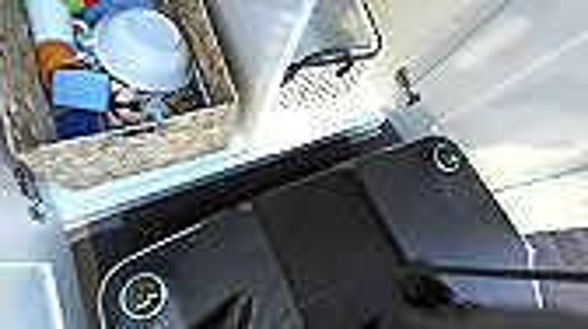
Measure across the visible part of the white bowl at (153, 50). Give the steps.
Real size ≈ 15.9 cm
Opposite edges: (96, 50), (187, 50)
Size in the image = 187 - 96 = 91 px
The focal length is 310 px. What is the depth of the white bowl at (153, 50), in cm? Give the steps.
Depth = focal length · real size / size in the image = 310 · 15.9 / 91 = 54.2 cm
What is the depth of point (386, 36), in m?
0.742
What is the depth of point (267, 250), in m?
0.458
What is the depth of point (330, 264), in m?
0.500
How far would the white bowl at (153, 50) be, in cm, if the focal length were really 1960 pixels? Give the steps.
Depth = focal length · real size / size in the image = 1960 · 15.9 / 91 = 342.5 cm
